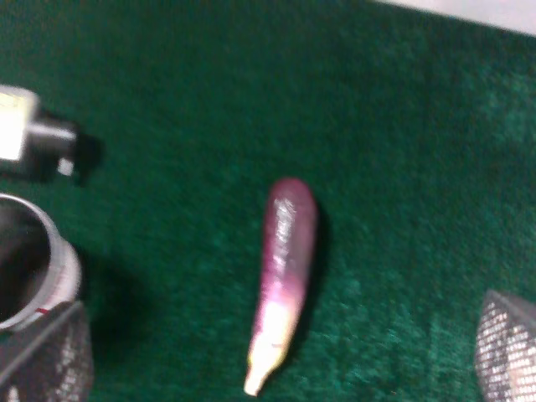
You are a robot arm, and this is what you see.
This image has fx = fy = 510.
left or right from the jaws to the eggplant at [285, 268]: right
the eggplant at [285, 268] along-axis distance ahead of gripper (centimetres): 25
